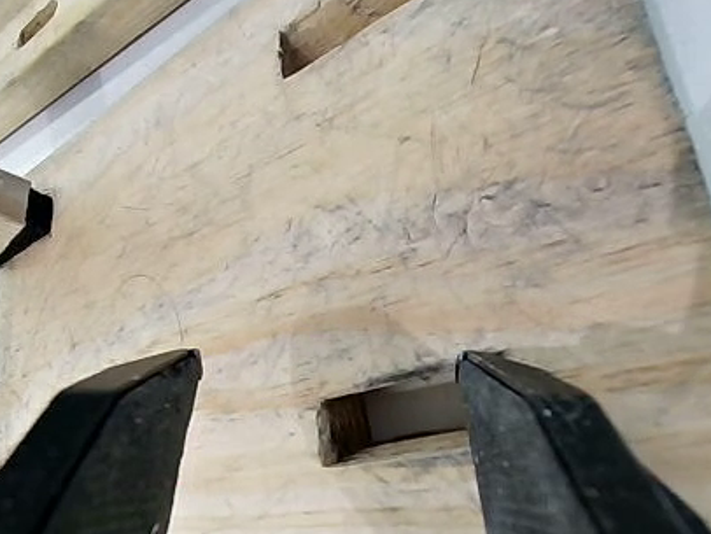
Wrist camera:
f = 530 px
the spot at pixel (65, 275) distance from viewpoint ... 0.178 m
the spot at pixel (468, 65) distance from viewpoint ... 0.117 m
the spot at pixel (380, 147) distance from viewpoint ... 0.123 m
